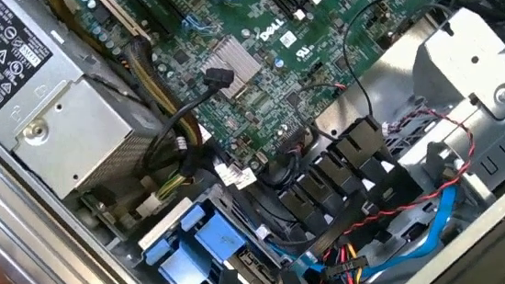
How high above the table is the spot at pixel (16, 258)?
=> Relative to the table, the height of the spot at pixel (16, 258) is 0.0 inches.
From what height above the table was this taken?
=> The camera is 15.1 inches above the table.
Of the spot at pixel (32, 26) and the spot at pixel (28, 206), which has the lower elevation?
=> Of the spot at pixel (32, 26) and the spot at pixel (28, 206), the spot at pixel (28, 206) is lower.
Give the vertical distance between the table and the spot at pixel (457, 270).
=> Measured up from the table, the spot at pixel (457, 270) is at 6.7 inches.
